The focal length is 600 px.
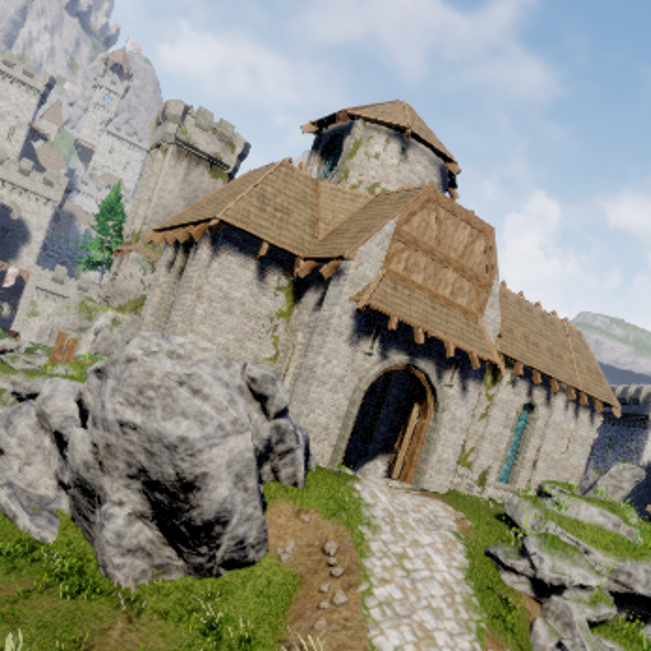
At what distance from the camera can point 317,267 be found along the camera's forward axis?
19748 mm

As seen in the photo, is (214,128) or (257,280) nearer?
(257,280)

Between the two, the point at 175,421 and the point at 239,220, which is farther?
the point at 239,220

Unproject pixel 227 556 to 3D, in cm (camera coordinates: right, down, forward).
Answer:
(-210, 509, 1301)

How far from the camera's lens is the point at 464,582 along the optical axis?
43.5 ft

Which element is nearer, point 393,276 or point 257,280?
point 393,276

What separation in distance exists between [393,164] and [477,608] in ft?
50.7

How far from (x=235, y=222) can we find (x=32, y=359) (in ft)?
115

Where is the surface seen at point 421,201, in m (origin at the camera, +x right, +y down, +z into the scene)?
(2.99, -3.71, 18.57)

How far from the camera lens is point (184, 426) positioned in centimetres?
1196

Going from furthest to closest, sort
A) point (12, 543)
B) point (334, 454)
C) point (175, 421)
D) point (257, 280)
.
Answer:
point (257, 280)
point (334, 454)
point (12, 543)
point (175, 421)

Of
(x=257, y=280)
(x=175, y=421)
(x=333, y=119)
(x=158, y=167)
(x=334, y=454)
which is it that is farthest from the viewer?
(x=158, y=167)

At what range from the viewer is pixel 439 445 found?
64.7 ft

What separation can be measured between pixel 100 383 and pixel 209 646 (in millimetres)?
6410

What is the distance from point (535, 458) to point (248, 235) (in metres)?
16.6

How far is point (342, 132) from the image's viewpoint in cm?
2343

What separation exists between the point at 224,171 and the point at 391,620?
2209 inches

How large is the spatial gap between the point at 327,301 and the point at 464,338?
467 centimetres

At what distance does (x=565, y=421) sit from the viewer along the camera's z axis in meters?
27.5

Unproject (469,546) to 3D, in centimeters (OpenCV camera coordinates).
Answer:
(390, 596, 1531)

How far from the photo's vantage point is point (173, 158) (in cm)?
6003

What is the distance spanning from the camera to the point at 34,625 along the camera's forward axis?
1141 centimetres

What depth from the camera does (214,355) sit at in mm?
14315
